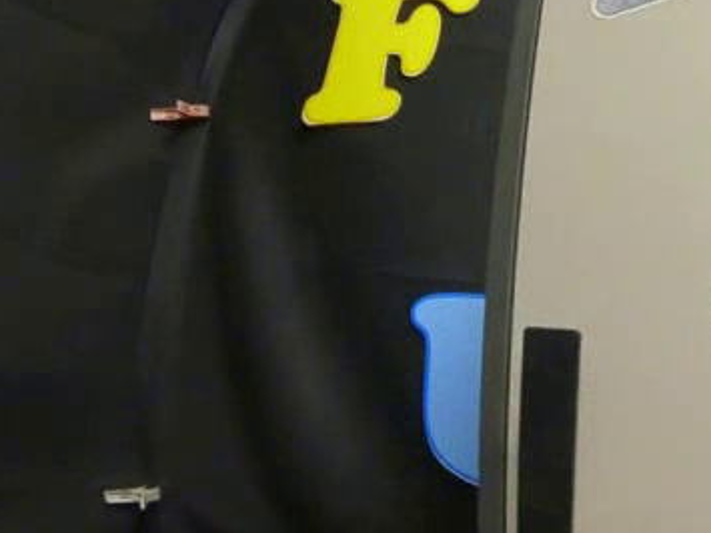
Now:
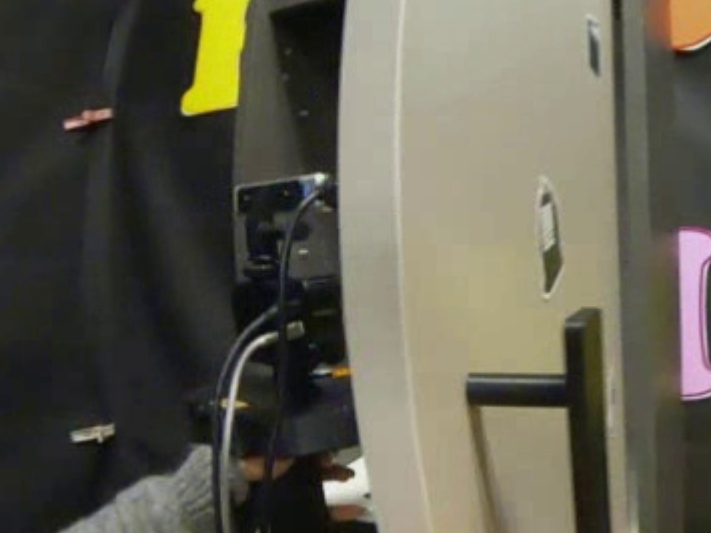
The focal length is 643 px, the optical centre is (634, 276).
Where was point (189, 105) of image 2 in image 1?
[313, 113]
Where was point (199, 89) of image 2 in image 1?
[328, 95]
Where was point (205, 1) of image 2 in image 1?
out of view
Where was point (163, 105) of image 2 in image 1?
[274, 111]
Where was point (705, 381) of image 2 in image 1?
out of view
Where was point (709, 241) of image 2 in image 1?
out of view
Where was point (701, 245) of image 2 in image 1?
out of view
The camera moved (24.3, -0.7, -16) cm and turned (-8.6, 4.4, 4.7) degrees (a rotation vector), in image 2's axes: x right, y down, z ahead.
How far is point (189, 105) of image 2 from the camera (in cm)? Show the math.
Same point in image 1: (313, 113)
Lens distortion: too large to triangulate
Estimated depth ≈ 96.2 cm
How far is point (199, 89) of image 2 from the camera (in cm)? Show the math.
Same point in image 1: (328, 95)
Lens distortion: too large to triangulate
Estimated depth ≈ 96.1 cm
